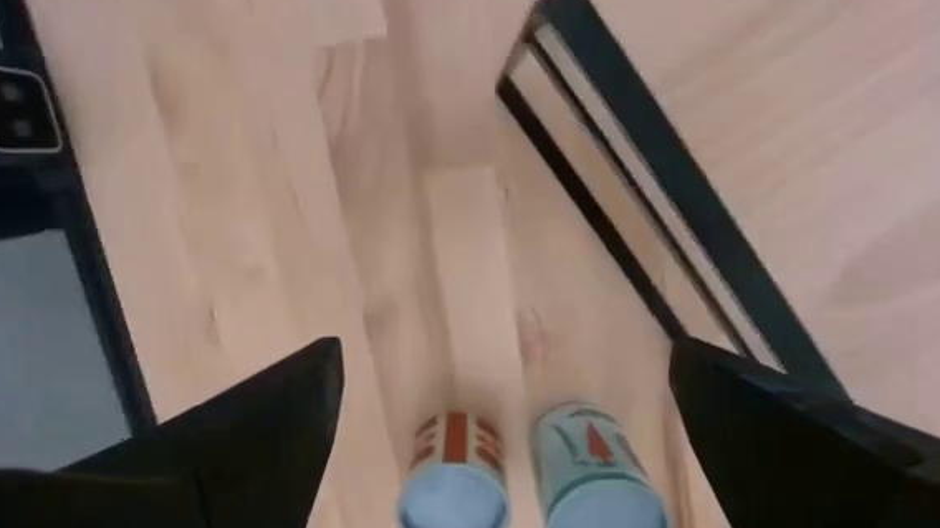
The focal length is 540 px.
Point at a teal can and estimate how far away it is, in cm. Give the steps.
Position in the image: (603, 507)
Opposite edges: (540, 491), (646, 475)
Apparent span = sqrt((646 - 540)**2 + (491 - 475)**2) = 107 px
Actual span ~ 5.7 cm
Depth = focal length * actual span / apparent span = 540 * 5.7 / 107 = 28.8 cm
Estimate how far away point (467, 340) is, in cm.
33.4
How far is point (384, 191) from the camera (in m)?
0.314
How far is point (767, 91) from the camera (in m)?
0.160
